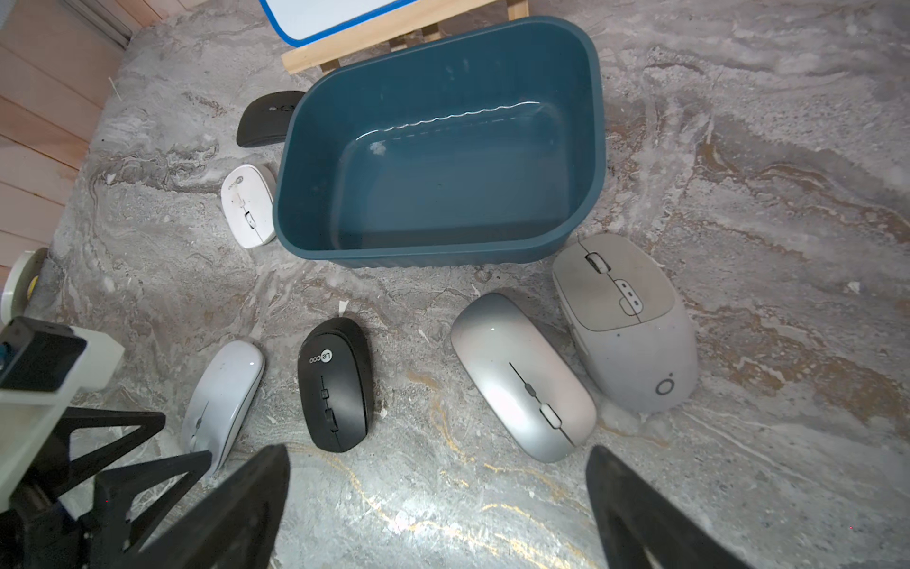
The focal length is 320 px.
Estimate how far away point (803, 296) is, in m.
0.19
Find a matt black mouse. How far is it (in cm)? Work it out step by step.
Location: (335, 385)
Edge pixels: (299, 390), (373, 380)
Apparent size = sqrt((373 - 299)^2 + (390 - 380)^2) = 75 px
Physical size ≈ 5.9 cm
Distance from the camera = focal length * physical size / apparent size = 320 * 5.9 / 75 = 25.2 cm
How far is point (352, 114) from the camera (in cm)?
30.4
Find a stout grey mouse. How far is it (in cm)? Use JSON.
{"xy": [626, 321], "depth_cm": 18.8}
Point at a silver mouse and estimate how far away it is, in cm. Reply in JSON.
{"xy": [522, 380], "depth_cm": 21.2}
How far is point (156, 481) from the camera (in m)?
0.22
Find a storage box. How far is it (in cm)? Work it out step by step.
Location: (423, 257)
Edge pixels: (273, 206), (603, 120)
Apparent size = sqrt((603 - 273)^2 + (206 - 120)^2) = 341 px
Physical size ≈ 25.0 cm
Distance from the camera = focal length * physical size / apparent size = 320 * 25.0 / 341 = 23.5 cm
